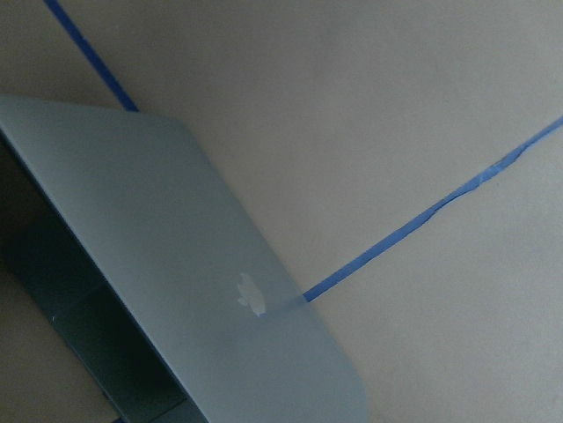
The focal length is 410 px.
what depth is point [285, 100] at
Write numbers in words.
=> thirty-seven centimetres
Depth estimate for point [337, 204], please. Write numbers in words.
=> thirty-seven centimetres
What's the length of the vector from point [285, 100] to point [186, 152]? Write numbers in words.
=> ten centimetres
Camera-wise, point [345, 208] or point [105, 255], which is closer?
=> point [105, 255]
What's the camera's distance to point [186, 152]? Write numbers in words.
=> thirty-three centimetres
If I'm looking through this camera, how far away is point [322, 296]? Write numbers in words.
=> thirty-eight centimetres
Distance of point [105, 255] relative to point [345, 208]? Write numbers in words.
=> twenty-four centimetres
